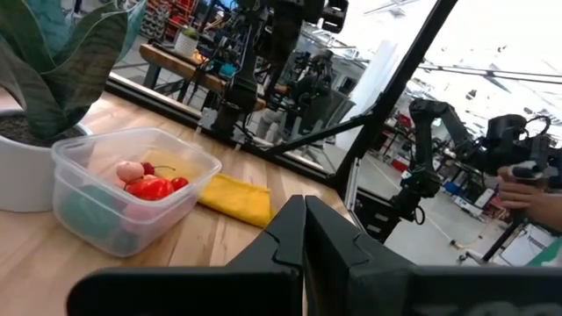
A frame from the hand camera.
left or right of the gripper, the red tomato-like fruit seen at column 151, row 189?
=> Left.
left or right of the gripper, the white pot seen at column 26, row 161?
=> Left.
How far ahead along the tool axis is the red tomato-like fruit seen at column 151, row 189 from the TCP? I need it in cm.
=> Approximately 20.1 centimeters.
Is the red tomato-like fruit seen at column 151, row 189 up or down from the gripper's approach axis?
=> Down.
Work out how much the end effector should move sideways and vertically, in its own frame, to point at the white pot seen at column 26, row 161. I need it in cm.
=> Left: 25.0 centimeters, down: 3.5 centimeters.
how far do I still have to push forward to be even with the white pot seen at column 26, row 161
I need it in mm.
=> Approximately 150 millimeters.
